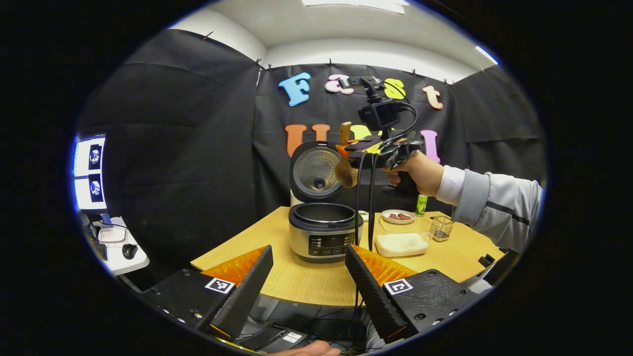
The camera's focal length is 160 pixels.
> what depth is point (299, 124) at
It's about 104.9cm away.
> Please report the distance between the lens and point (415, 177).
24.9cm, roughly.
> Which has the lower depth value, point (342, 254) or point (405, 118)?
point (342, 254)
> What depth does the camera see point (293, 199) at?
Close to 76.0cm.
